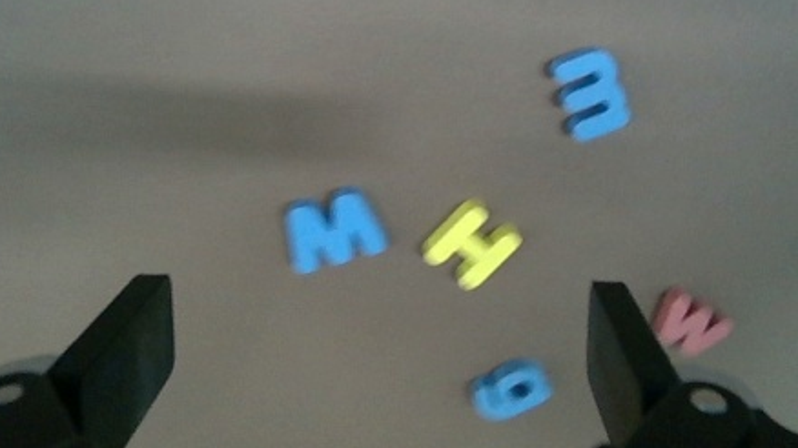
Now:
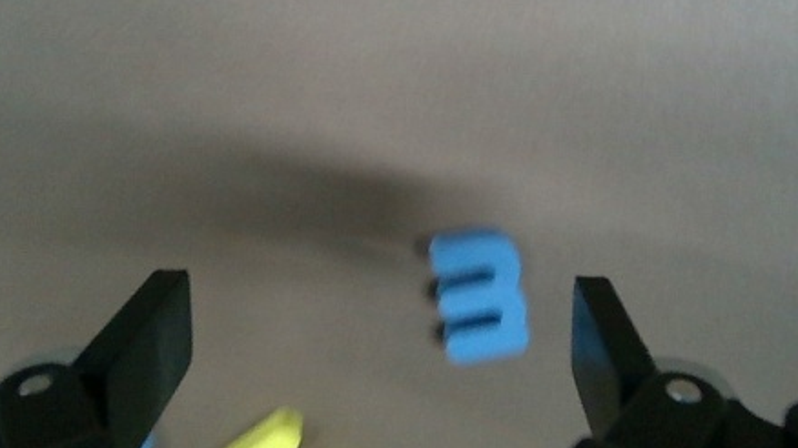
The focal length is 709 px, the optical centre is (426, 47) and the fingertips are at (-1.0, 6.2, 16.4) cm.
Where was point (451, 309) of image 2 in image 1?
[573, 105]
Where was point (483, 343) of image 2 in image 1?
[598, 125]
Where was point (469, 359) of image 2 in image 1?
[589, 137]
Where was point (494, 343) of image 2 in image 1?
[606, 124]
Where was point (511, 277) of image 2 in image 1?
[612, 76]
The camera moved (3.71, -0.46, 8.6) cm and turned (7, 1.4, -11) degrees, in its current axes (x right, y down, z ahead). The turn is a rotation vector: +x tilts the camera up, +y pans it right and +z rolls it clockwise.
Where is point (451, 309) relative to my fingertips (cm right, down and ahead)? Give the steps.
In image 1: (573, 105)
Lens distortion: small
Corrected for the turn = (573, 105) rotated by (-7, -1.4, 11) degrees = (536, 219)
Shift in y = 219 − 309 = -90 px
Pixels from centre = 219 − 47 = 172 px
Depth = (focal length × move down − pixels from centre × move ahead) / shift = (709 × (-0.46) − 172 × 8.6) / (-90) = (-326.14 − 1479.2) / (-90) = -1805.34 / (-90) = 20.1 cm
Right of the camera = (x − centre x) × depth / focal length = (451 − 426) × 20.1 / 709 = 0.7 cm
Down from the camera = (y − centre y) × depth / focal length = (309 − 47) × 20.1 / 709 = 7.4 cm
From the fingertips = (right, down, depth) − fingertips = (0.7, 7.4, 20.1) − (-1.0, 6.2, 16.4) = (1.7, 1.2, 3.7) cm
Would closing now pinch that exact spot? no
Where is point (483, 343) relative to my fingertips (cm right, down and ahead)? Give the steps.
In image 1: (598, 125)
Lens distortion: small
Corrected for the turn = (598, 125) rotated by (-7, -1.4, 11) degrees = (557, 244)
Shift in y = 244 − 343 = -99 px
Pixels from centre = 244 − 47 = 197 px
Depth = (focal length × move down − pixels from centre × move ahead) / shift = (709 × (-0.46) − 197 × 8.6) / (-99) = (-326.14 − 1694.2) / (-99) = -2020.34 / (-99) = 20.4 cm
Right of the camera = (x − centre x) × depth / focal length = (483 − 426) × 20.4 / 709 = 1.6 cm
Down from the camera = (y − centre y) × depth / focal length = (343 − 47) × 20.4 / 709 = 8.5 cm
From the fingertips = (right, down, depth) − fingertips = (1.6, 8.5, 20.4) − (-1.0, 6.2, 16.4) = (2.6, 2.3, 4.0) cm
Would closing now pinch that exact spot? no
